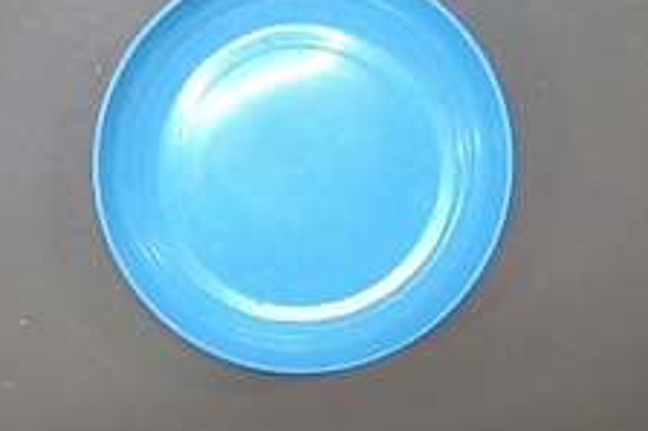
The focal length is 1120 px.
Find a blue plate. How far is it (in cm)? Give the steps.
Position in the image: (305, 137)
Opposite edges: (96, 163), (510, 163)
Apparent size = 510 - 96 = 414 px
True size ≈ 19.8 cm
Distance from the camera = focal length × true size / apparent size = 1120 × 19.8 / 414 = 53.6 cm
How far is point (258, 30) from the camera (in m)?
0.542
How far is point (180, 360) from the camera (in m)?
0.571
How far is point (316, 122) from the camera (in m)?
0.548
